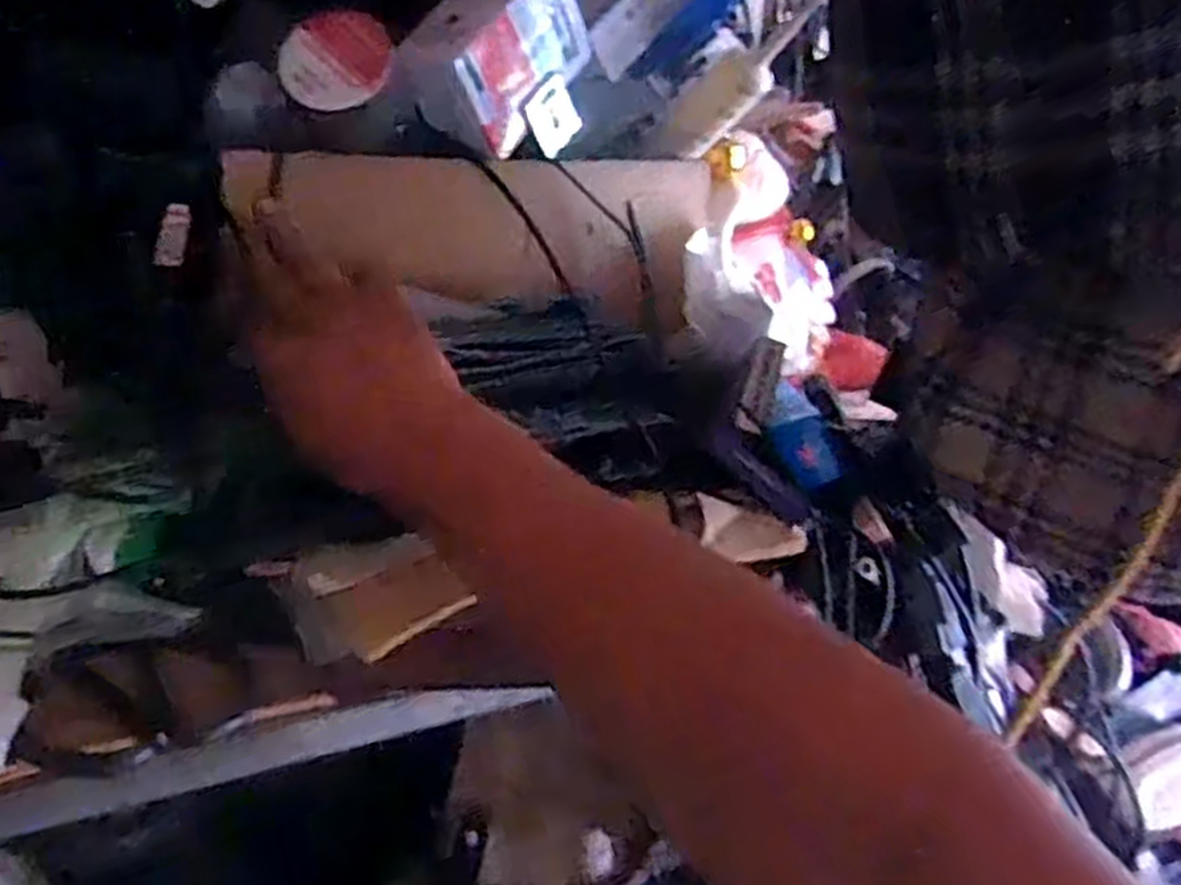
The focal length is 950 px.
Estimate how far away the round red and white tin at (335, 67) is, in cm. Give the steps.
Opposite edges: (276, 59), (392, 59)
Actual span ≈ 6.8 cm
Apparent span = 392 − 276 = 116 px
Distance from the camera = focal length × actual span / apparent span = 950 × 6.8 / 116 = 55.7 cm
